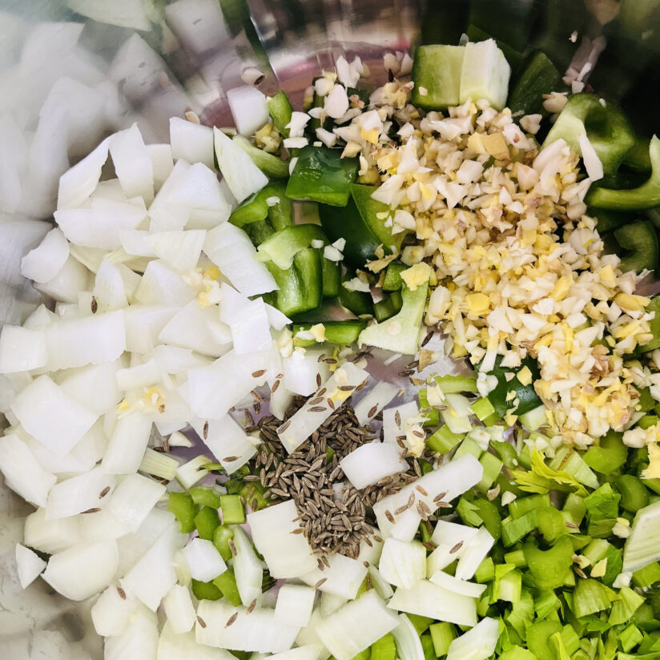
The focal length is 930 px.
The straight-line distance between the yellowish minced garlic pile at pixel (509, 255) and the pile of cumin seeds at pixel (319, 480) is 8.0 cm.
The straight-line distance between the diced green bell pepper at pixel (323, 175) and the light green celery piece at pixel (649, 536) is 13.1 cm.
The straight-line distance between the point at (390, 617) and the point at (657, 367) is 10.1 cm.
The straight-line distance between the point at (202, 376) and the point at (56, 158) is 7.4 cm.
The yellowish minced garlic pile at pixel (509, 255) lies at roughly 24.6 cm from the camera.
Along the camera's viewing axis, the point at (657, 367) is 26.1 cm out.
In camera coordinates, the diced green bell pepper at pixel (323, 175) has a depth of 25.2 cm.
The z-distance from the camera to the pile of cumin seeds at pixel (319, 480) is 25.7 cm.
